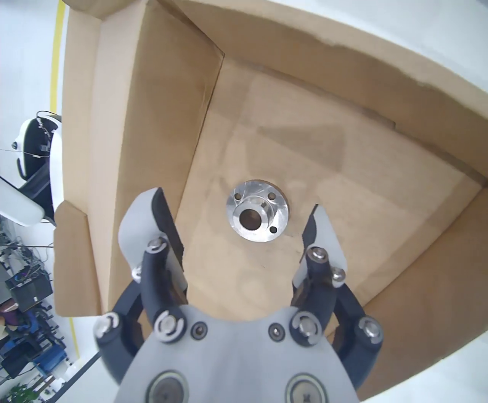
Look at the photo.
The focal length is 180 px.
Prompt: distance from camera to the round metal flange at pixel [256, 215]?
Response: That's 14.7 centimeters.

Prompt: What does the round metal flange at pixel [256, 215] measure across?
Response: About 5.5 centimeters across.

